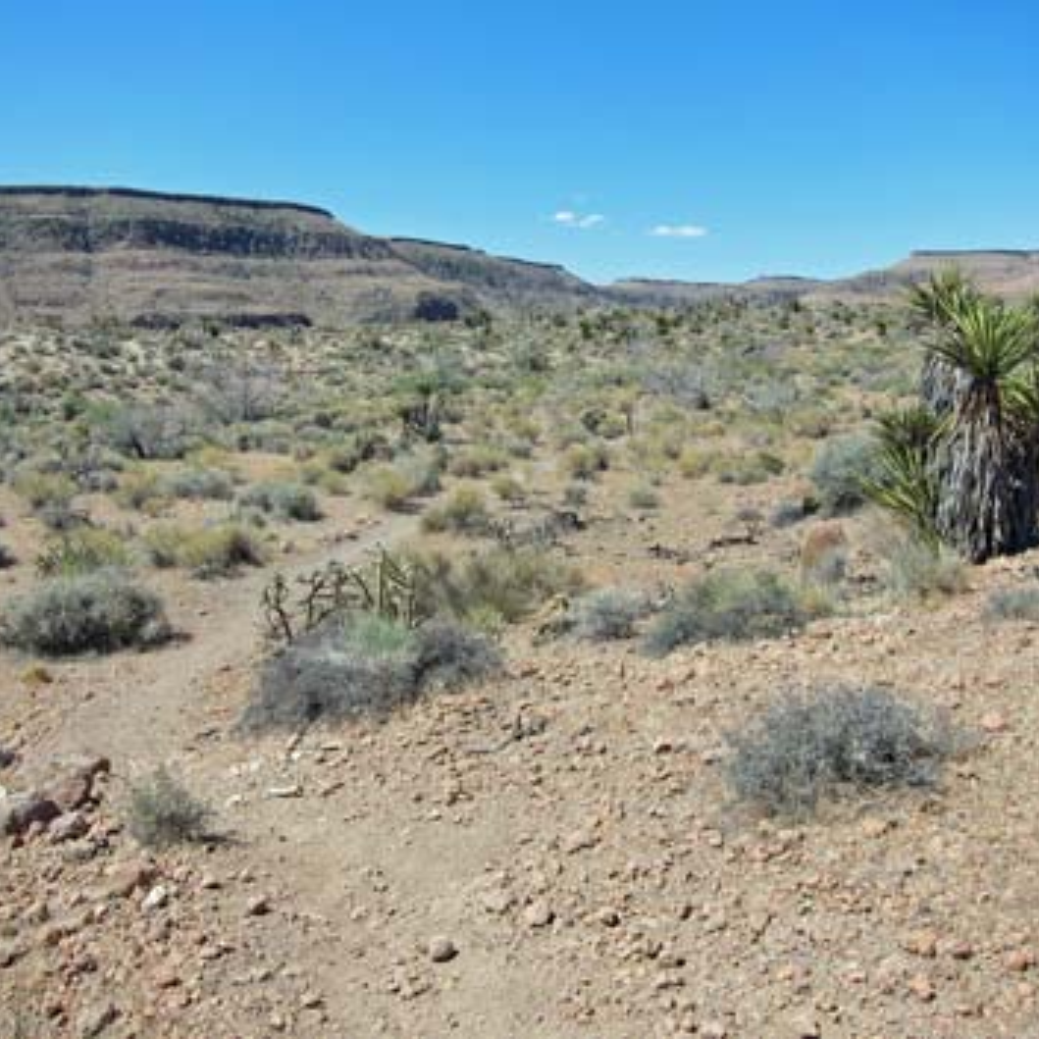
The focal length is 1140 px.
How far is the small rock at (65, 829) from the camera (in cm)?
683.2
